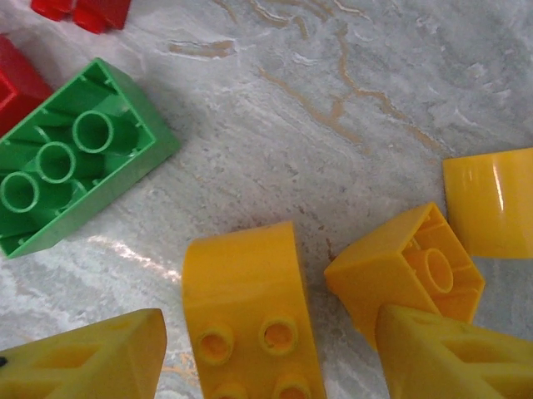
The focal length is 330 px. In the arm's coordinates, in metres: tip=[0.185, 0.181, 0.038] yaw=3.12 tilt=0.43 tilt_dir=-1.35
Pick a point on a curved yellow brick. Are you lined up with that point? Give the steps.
Curved yellow brick: pixel (250, 292)
Where the gripper would land: (271, 322)
Offset right in the image ~ -0.004 m
Offset up in the image ~ 0.013 m
Image right, in the arm's axes = (cos(yaw), sin(yaw)) = (cos(3.12), sin(3.12)) = (-1.000, 0.022)
Image up, in the arm's axes = (-sin(yaw), cos(yaw)) = (-0.022, -1.000)
Move = offset right * image right + offset up * image up = -0.004 * (-1.000, 0.022) + 0.013 * (-0.022, -1.000) = (0.004, -0.013) m
Goal = tip + move = (0.185, 0.181) + (0.004, -0.013) = (0.189, 0.168) m
Distance to move = sqrt(0.004**2 + (-0.013)**2) = 0.014 m
Lined up (within 0.02 m)? 0.014 < 0.02, so yes
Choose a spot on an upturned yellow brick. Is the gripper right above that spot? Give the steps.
Upturned yellow brick: pixel (408, 266)
Where the gripper would land: (271, 322)
Offset right in the image ~ 0.037 m
Offset up in the image ~ 0.018 m
Image right, in the arm's axes = (cos(yaw), sin(yaw)) = (cos(3.12), sin(3.12)) = (-1.000, 0.022)
Image up, in the arm's axes = (-sin(yaw), cos(yaw)) = (-0.022, -1.000)
Move = offset right * image right + offset up * image up = 0.037 * (-1.000, 0.022) + 0.018 * (-0.022, -1.000) = (-0.037, -0.017) m
Goal = tip + move = (0.185, 0.181) + (-0.037, -0.017) = (0.148, 0.164) m
Distance to move = sqrt((-0.037)**2 + (-0.017)**2) = 0.041 m
Lined up (within 0.02 m)? 0.041 >= 0.02, so no
